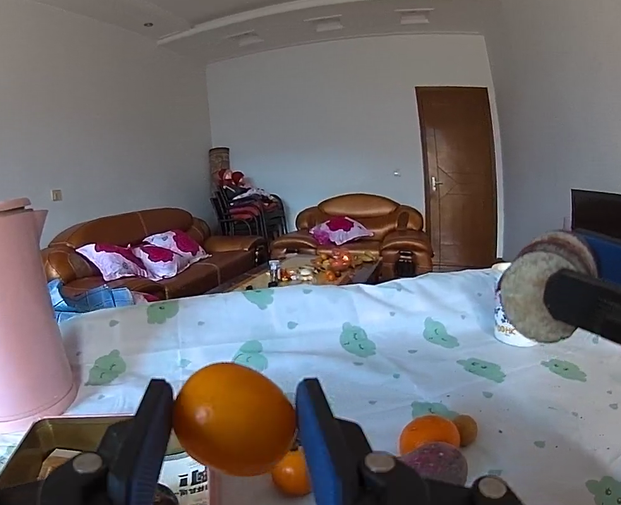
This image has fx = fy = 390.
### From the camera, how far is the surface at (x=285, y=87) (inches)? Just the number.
175.0

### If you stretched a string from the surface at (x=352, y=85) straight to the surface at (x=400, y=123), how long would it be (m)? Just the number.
0.717

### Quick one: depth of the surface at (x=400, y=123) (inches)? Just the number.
165.9

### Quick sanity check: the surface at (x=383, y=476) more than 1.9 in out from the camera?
yes

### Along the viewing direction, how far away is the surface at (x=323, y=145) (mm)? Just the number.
4442

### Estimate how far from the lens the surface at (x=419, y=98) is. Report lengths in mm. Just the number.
4121

